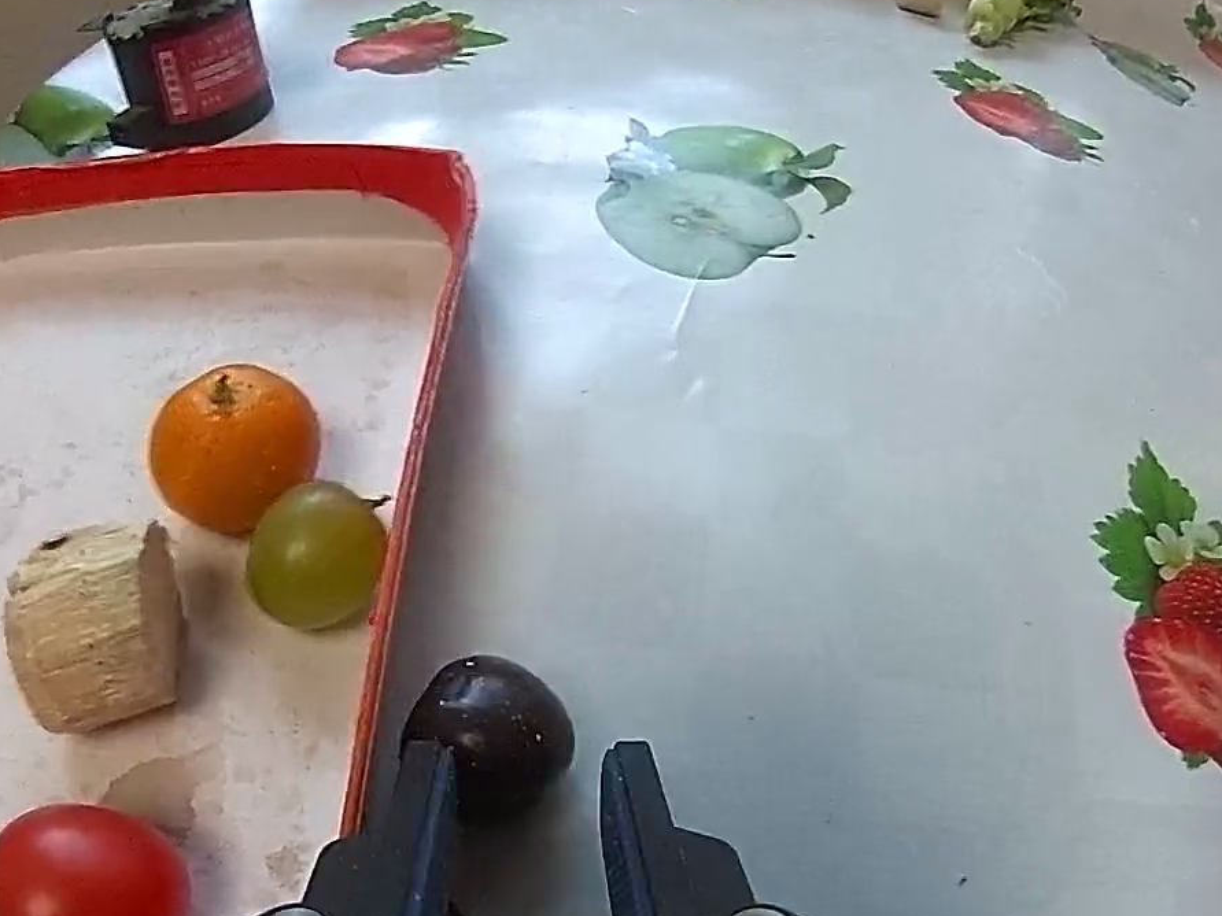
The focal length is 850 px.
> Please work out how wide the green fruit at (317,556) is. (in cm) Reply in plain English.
The physical width of the green fruit at (317,556) comes out to 2.5 centimeters.
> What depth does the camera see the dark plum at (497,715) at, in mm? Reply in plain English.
The camera is separated from the dark plum at (497,715) by 131 millimeters.
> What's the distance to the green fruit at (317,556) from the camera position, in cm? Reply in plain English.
The camera sees the green fruit at (317,556) at a depth of 14.5 centimeters.
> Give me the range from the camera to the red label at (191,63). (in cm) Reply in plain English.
The red label at (191,63) sits 25.1 centimeters from the camera.
